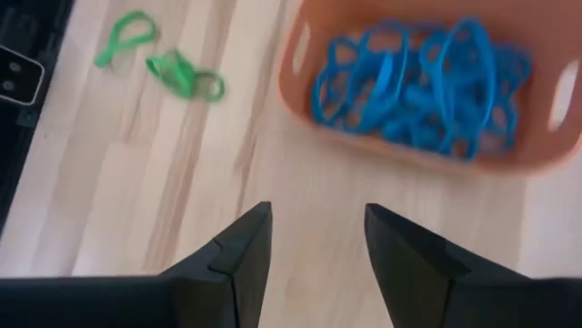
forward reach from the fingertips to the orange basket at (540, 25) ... 3.5 inches.
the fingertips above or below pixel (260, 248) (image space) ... Above.
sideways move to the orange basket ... 5.1 inches right.
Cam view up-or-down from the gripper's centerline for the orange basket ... Up.
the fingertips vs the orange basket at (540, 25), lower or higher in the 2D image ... Lower.
